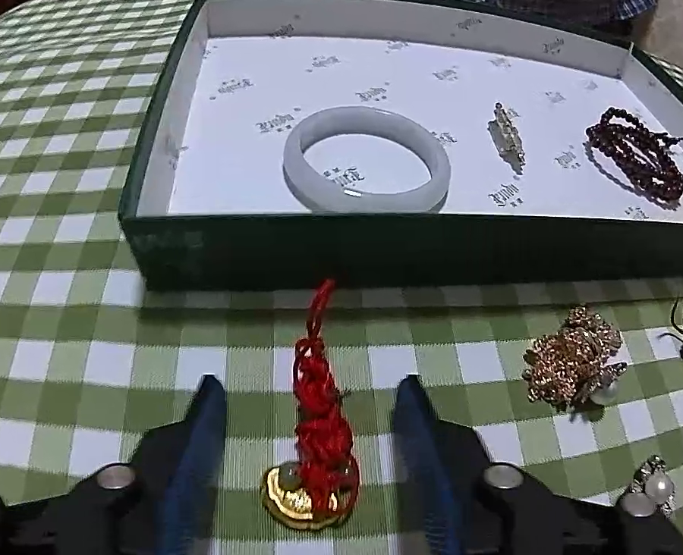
What's the difference between how far pixel <55, 7> is and how far the red tassel charm at <316, 451> is from the camera? Reply in plain English.
=> Relative to the camera, pixel <55, 7> is deeper than the red tassel charm at <316, 451> by 0.239 meters.
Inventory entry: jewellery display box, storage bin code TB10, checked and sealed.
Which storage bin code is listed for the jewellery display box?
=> TB10
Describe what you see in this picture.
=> A box with a dark green rim and a white printed lining sits on a green and white checked cloth, holding a pale ring-shaped bangle, a small ornate piece and a string of dark beads. In front of it, a red knotted charm with a gold-coloured piece at its end lies between two dark gripper fingers. More ornate jewellery lies on the cloth to the right.
Of pixel <125, 118> and pixel <371, 491>, which lies nearer to the camera? Reply in plain English.
=> Of pixel <125, 118> and pixel <371, 491>, the lower depth value goes to pixel <371, 491>.
what is distance of pixel <349, 447> to the camera
Reply in plain English.
=> The camera sees pixel <349, 447> at a depth of 0.116 meters.
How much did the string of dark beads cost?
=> The photo can't show its price.
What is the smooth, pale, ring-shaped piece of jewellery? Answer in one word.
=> Bangle
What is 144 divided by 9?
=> 144 divided by 9 is 16.
Estimate depth: pixel <110, 430>. Reply in plain English.
=> Pixel <110, 430> appears at a camera distance of 0.115 meters.
